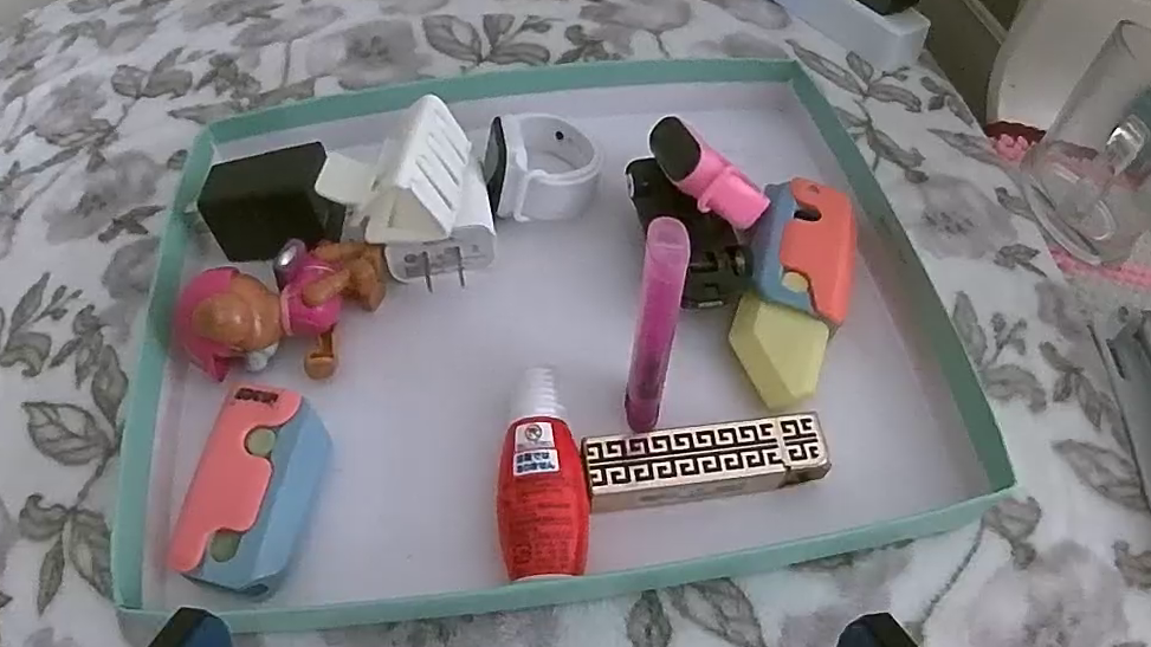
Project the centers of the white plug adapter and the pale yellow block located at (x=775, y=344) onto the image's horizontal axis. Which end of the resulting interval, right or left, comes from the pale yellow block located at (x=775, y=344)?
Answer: right
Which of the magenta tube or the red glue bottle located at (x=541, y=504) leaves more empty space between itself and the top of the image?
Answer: the red glue bottle
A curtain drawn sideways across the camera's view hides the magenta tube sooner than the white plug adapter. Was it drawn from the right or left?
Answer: right
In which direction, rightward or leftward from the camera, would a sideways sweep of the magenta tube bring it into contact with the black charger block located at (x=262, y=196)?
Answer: leftward
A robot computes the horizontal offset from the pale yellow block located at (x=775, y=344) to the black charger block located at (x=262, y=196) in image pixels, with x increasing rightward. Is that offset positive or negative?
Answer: negative
